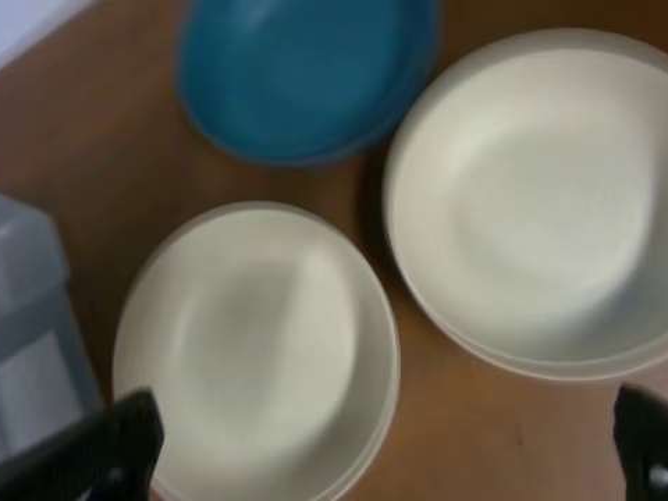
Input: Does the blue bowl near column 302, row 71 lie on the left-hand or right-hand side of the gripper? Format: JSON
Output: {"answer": "left"}
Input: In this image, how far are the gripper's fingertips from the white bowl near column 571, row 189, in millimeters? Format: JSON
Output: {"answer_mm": 268}
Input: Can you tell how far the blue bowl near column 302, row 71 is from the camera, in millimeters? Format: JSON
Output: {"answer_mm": 382}
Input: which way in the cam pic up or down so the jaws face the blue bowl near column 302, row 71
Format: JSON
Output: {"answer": "up"}
